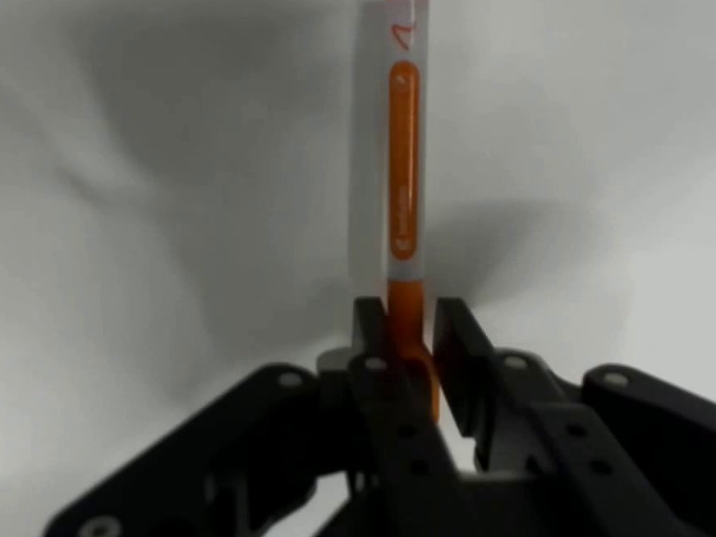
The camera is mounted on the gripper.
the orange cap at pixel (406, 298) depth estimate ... 16.6 centimetres
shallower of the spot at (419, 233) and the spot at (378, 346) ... the spot at (378, 346)
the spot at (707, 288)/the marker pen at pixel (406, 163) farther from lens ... the spot at (707, 288)
